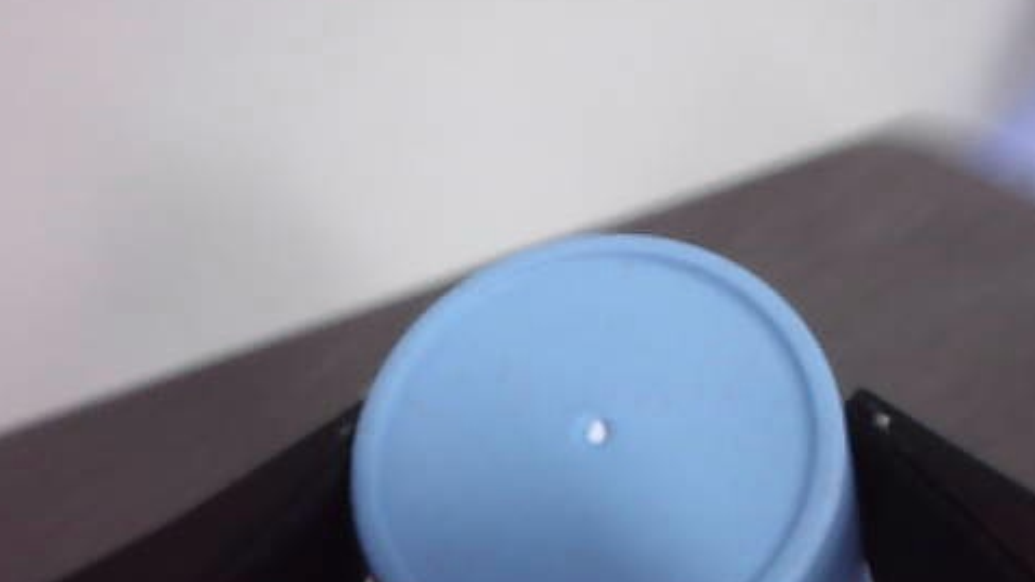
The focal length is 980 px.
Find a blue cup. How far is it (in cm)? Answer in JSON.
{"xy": [603, 485], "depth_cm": 10.0}
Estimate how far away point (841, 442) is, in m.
0.100
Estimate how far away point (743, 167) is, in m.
1.060
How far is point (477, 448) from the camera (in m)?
0.104
